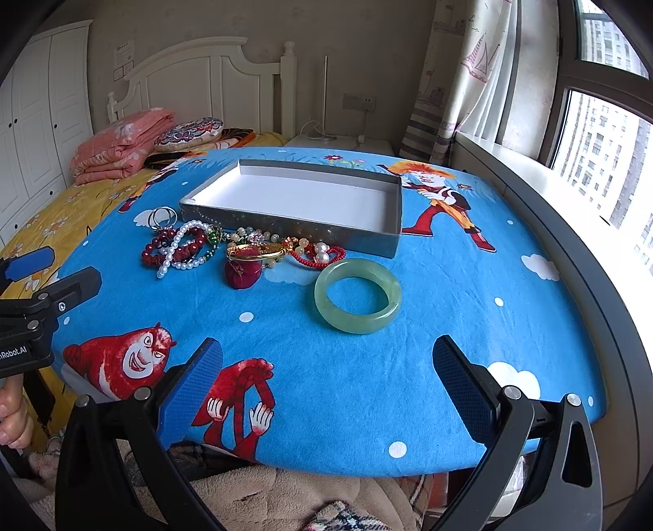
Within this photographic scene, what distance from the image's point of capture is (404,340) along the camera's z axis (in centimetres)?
19.9

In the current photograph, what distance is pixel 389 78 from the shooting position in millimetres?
996

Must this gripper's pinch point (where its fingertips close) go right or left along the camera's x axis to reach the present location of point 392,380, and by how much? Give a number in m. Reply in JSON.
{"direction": "right", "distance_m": 0.047}

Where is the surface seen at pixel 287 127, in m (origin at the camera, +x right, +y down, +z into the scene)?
(-0.229, -0.784, 1.220)

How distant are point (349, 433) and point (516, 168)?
2.104 ft

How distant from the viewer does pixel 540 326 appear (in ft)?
0.67

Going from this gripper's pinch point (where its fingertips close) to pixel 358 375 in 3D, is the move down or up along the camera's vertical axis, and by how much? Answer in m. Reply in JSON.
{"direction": "down", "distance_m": 0.043}

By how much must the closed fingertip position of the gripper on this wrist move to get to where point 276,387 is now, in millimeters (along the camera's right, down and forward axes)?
(-39, 49, 38)

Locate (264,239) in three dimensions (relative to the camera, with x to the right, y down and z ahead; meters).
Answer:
(-0.075, -0.036, 0.284)

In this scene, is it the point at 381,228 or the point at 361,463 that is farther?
the point at 381,228

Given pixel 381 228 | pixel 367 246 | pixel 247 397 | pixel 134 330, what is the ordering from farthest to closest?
pixel 381 228 → pixel 367 246 → pixel 134 330 → pixel 247 397

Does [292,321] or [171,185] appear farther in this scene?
[171,185]

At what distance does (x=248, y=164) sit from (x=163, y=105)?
1.48m

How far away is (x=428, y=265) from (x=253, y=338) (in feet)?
0.65

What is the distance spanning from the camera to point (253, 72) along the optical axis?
1012 millimetres

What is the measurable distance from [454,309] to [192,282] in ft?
0.88

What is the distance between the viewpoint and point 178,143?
34.70 inches

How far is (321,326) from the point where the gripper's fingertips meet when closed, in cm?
7.9

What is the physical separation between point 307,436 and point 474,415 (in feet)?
0.38

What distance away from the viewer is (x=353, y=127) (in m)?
1.21

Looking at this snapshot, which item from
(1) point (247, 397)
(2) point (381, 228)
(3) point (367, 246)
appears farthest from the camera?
(2) point (381, 228)

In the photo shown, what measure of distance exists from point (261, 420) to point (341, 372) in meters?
0.07

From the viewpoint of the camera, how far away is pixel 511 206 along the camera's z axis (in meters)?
0.42

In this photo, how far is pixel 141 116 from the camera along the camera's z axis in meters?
0.94

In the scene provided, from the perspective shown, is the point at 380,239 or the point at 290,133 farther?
the point at 290,133

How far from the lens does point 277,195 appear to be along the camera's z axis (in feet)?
1.20

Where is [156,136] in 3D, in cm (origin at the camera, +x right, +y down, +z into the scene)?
(-100.4, -78.2, 106.4)
